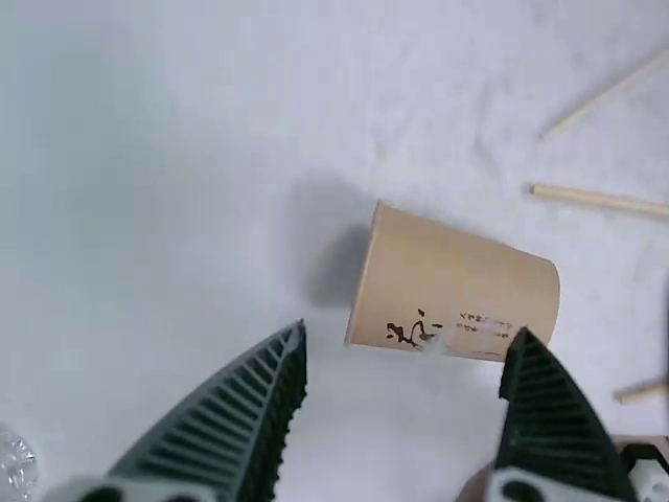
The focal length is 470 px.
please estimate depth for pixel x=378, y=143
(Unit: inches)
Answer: 9.6 in
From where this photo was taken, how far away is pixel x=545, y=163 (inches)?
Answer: 9.3 in
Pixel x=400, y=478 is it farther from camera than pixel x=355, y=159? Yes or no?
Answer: yes
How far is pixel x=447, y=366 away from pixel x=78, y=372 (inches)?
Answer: 9.1 in
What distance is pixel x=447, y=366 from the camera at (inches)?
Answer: 10.8 in
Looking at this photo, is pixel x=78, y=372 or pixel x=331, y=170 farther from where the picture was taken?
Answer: pixel x=78, y=372
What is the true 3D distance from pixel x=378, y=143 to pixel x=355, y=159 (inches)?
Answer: 0.6 in
